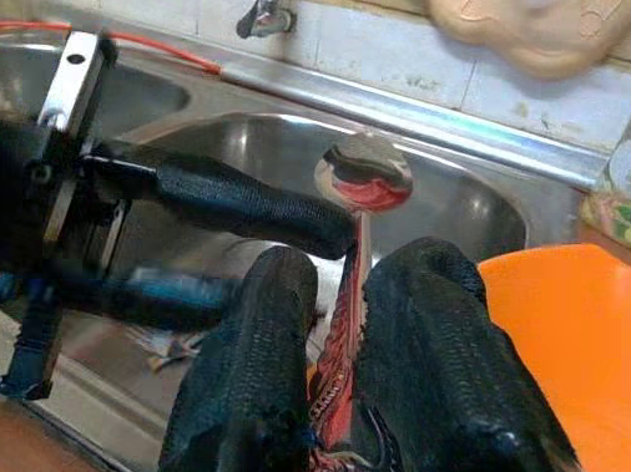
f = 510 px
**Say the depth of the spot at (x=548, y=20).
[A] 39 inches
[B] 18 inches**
[B] 18 inches

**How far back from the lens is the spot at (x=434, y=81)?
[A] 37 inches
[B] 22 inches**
[B] 22 inches

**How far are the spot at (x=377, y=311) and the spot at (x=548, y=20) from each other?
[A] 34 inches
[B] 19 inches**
[B] 19 inches

